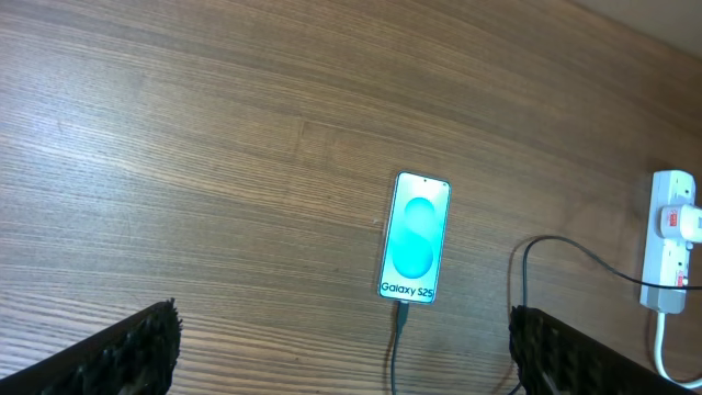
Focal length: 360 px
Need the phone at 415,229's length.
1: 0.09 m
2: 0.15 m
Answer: 2
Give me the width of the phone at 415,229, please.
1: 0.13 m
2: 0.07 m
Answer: 2
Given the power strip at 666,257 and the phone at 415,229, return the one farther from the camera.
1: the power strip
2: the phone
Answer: 1
